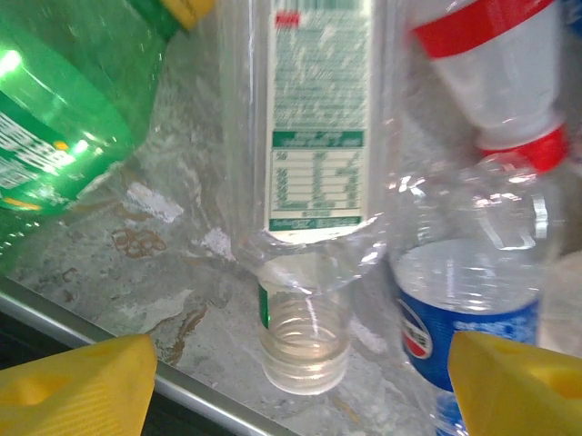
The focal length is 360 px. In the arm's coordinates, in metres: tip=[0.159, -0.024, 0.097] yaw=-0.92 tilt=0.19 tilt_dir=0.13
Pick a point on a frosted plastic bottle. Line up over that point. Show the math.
Frosted plastic bottle: pixel (446, 281)
Spot straight below the gripper: (290, 287)
Gap right in the picture: about 0.063 m
Gap up in the picture: about -0.004 m
Picture right, in the arm's axes = (cos(yaw), sin(yaw)) = (cos(-0.92), sin(-0.92)) = (0.606, -0.796)
Picture up, in the arm's axes = (-sin(yaw), cos(yaw)) = (0.796, 0.606)
Move = gap right * picture right + gap up * picture up = 0.063 * (0.606, -0.796) + (-0.004) * (0.796, 0.606) = (0.035, -0.053) m
Target = tip + move = (0.159, -0.024) + (0.035, -0.053) = (0.194, -0.077) m
Distance to move = sqrt(0.035^2 + (-0.053)^2) = 0.064 m
Lined up before moving (within 0.02 m)? 0.064 >= 0.02, so no
